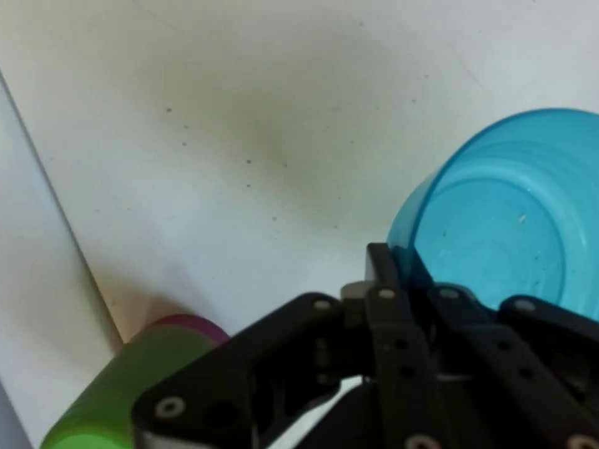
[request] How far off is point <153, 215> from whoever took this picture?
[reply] Roughly 11.1 inches.
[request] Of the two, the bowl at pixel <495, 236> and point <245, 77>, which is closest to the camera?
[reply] The bowl at pixel <495, 236>.
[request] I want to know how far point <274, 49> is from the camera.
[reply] Looks like 10.4 inches.
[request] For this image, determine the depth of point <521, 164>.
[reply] It's roughly 7.4 inches from the lens.
